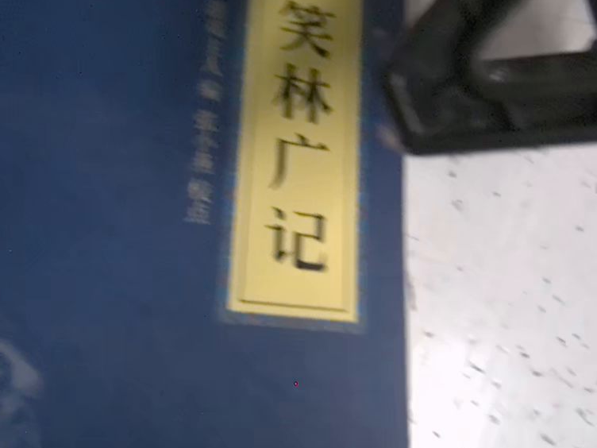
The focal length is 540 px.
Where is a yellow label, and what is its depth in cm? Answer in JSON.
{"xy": [302, 68], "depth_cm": 13.9}
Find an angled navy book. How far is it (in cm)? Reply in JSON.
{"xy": [69, 337], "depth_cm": 11.0}
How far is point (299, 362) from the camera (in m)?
0.125
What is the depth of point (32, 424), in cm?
10.6
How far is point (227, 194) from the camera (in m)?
0.126
